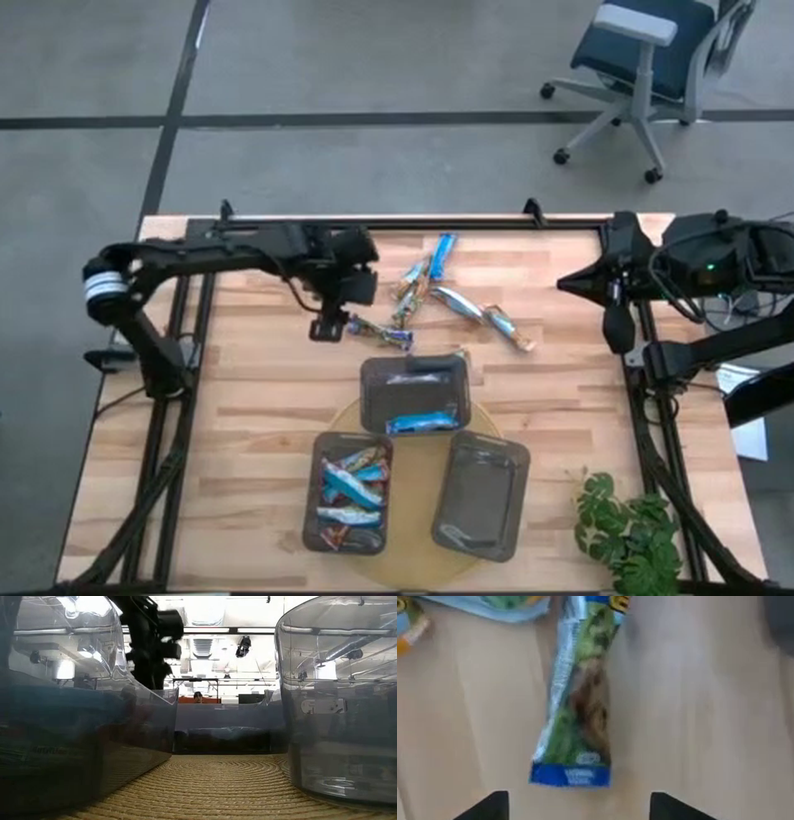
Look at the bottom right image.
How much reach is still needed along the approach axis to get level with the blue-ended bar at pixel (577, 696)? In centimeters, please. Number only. 6.7
